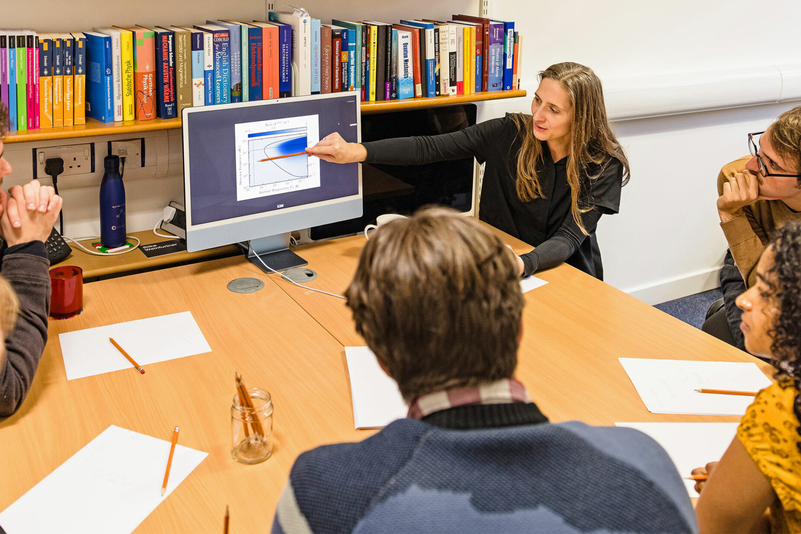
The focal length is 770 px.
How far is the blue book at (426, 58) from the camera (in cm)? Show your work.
Endpoints: (411, 20), (435, 96)
Actual span ~ 25.9 cm
Span in pixels = sqrt((435 - 411)**2 + (96 - 20)**2) = 80 px
Depth = focal length * actual span / span in pixels = 770 * 25.9 / 80 = 249.3 cm
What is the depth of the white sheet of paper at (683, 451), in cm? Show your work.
Endpoints: (615, 425), (738, 425)
Actual span ~ 23.1 cm
Span in pixels = 738 - 615 = 123 px
Depth = focal length * actual span / span in pixels = 770 * 23.1 / 123 = 144.6 cm
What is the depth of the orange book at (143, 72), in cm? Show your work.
Endpoints: (141, 27), (148, 119)
Actual span ~ 25.4 cm
Span in pixels = sqrt((148 - 141)**2 + (119 - 27)**2) = 92 px
Depth = focal length * actual span / span in pixels = 770 * 25.4 / 92 = 212.6 cm
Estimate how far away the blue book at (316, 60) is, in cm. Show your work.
Endpoints: (315, 18), (315, 94)
Actual span ~ 22.7 cm
Span in pixels = 94 - 18 = 76 px
Depth = focal length * actual span / span in pixels = 770 * 22.7 / 76 = 230.0 cm
